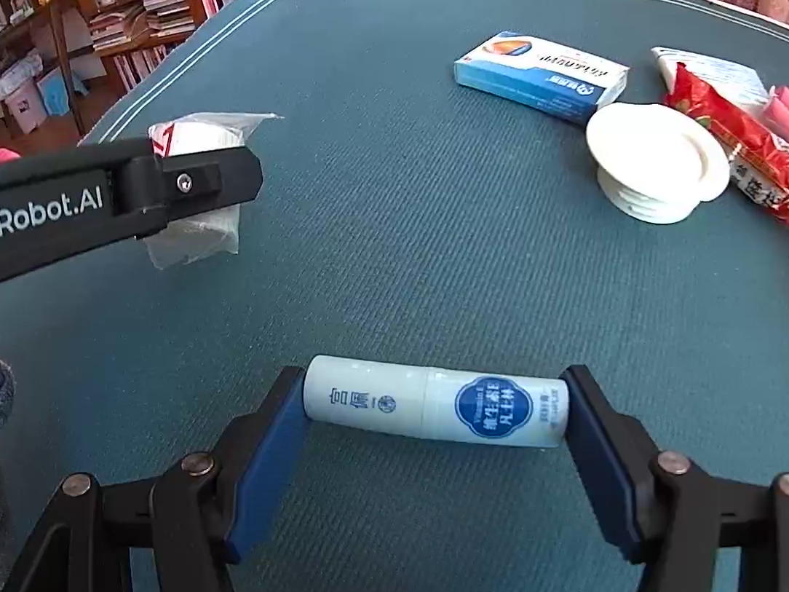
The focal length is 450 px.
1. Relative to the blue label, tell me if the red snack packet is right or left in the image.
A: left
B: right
B
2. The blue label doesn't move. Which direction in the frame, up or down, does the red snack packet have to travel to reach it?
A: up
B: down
B
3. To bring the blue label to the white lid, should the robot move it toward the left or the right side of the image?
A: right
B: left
A
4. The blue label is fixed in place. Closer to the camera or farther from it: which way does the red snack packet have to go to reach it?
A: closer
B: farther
A
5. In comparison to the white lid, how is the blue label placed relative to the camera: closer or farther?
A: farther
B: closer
B
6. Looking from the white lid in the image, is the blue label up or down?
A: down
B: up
A
